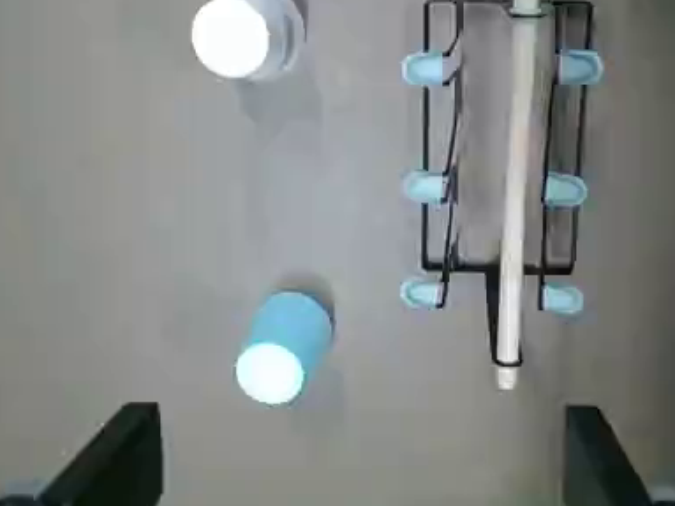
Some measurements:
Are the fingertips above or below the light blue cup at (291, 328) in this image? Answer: below
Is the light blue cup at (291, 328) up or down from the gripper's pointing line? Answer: down
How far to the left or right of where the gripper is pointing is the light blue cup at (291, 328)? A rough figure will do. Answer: 9cm left
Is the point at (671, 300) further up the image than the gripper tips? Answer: yes
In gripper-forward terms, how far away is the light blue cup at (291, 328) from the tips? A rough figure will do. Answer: roughly 40cm
